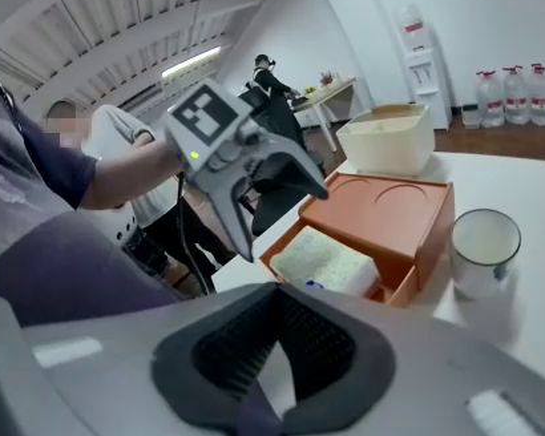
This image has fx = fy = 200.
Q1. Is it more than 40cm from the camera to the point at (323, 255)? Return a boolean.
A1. false

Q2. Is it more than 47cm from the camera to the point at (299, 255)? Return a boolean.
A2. false

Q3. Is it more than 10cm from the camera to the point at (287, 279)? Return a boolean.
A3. true

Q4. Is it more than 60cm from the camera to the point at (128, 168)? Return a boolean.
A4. false

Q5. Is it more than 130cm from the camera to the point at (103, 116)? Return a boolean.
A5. false

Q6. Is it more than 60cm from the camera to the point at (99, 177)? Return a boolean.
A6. false

